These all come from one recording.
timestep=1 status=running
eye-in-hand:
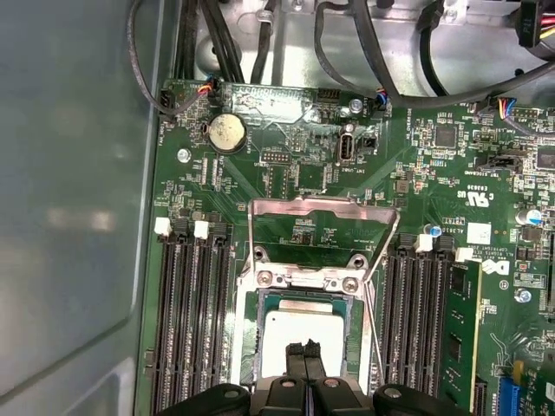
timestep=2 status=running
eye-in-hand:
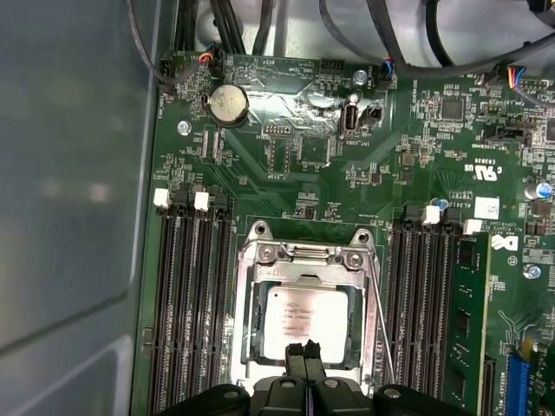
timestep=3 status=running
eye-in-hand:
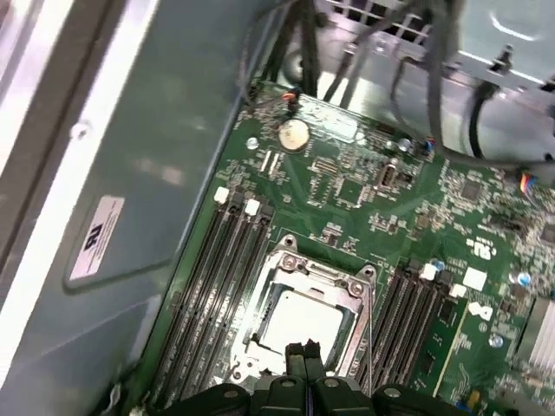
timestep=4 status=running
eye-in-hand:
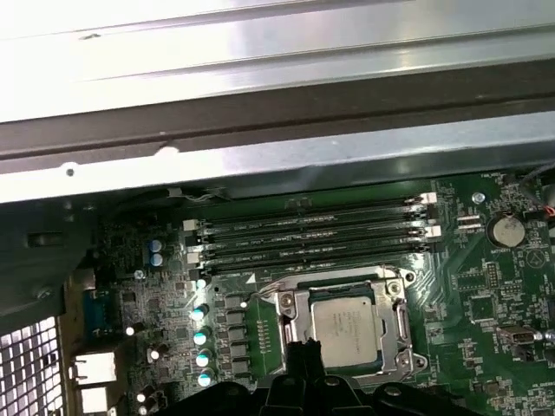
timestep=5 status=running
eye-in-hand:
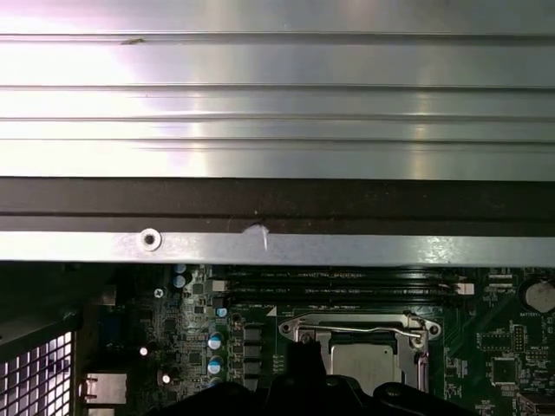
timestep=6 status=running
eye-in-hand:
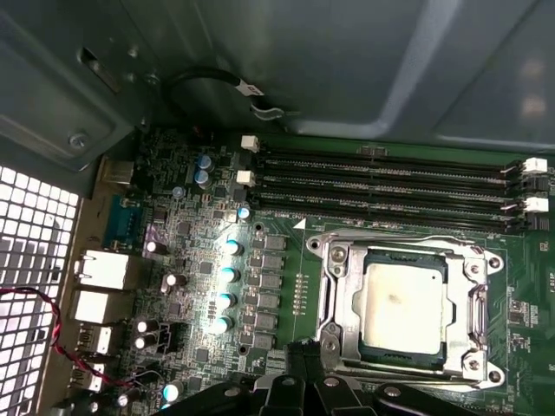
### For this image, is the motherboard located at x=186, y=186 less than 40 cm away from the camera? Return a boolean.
true

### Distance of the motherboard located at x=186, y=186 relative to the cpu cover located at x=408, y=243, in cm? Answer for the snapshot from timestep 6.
12.9

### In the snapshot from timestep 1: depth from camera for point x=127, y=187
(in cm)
17.0

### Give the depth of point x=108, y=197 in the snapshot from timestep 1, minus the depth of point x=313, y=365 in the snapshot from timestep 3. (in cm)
2.8

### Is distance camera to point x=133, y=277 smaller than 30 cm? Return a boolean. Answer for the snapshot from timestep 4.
true

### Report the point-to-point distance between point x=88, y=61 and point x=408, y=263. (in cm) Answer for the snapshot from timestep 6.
16.8

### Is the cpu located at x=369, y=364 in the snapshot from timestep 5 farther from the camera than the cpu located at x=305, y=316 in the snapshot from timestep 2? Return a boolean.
true

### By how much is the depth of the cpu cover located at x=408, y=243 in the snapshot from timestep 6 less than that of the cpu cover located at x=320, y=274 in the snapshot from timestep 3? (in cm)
3.7

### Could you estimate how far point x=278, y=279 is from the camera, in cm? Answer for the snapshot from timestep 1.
18.7

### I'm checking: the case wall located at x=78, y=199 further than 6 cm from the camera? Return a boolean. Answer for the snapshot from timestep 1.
true

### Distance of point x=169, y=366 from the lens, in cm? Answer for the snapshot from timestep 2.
18.3

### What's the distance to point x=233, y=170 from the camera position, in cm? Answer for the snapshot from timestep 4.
7.9

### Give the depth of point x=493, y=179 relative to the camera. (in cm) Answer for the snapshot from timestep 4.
22.7

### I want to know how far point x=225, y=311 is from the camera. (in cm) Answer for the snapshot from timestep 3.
22.4

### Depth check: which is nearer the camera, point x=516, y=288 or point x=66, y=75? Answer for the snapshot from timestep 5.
point x=516, y=288

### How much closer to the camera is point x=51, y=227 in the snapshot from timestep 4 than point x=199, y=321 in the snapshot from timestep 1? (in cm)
3.8

